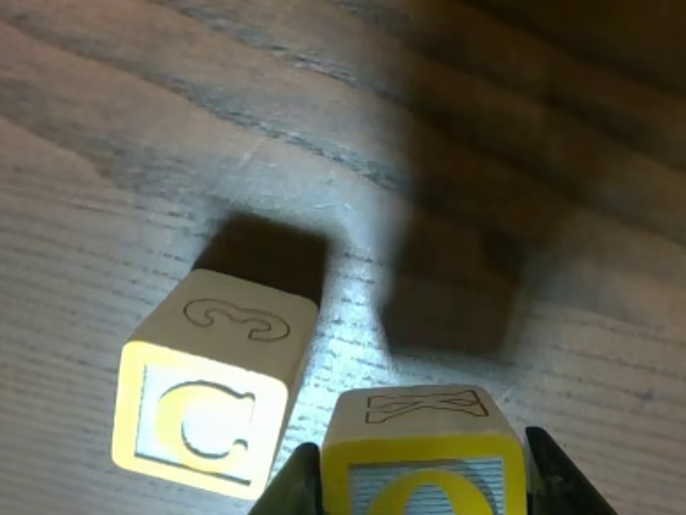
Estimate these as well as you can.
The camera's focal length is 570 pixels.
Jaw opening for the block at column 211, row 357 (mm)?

30 mm

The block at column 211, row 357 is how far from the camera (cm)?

9.8 cm

